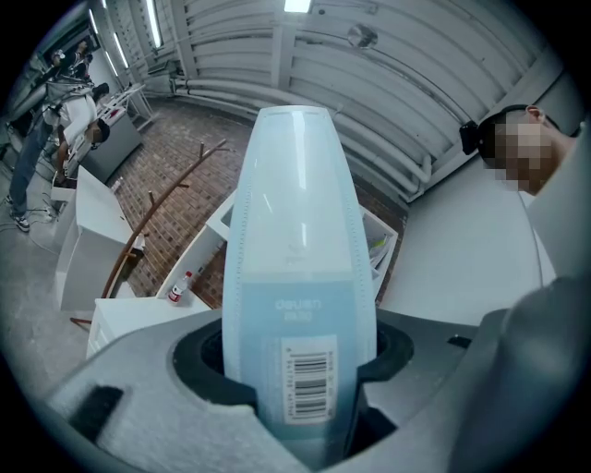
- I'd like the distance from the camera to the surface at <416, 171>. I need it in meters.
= 0.860
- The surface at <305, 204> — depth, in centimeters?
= 8.6
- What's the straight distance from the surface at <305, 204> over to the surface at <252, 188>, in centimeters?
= 3.8
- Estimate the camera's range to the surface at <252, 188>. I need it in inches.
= 3.6
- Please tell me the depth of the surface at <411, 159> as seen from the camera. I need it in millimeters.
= 1099
